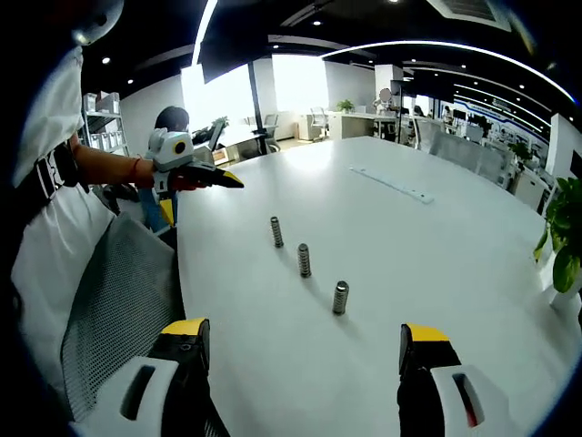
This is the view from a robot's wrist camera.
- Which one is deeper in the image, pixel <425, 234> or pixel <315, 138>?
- Pixel <315, 138>
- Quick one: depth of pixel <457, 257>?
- 10.6 in
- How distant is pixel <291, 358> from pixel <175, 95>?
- 184.3 in
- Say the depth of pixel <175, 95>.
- 104.3 in
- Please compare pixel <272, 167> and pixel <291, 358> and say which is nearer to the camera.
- Pixel <291, 358>
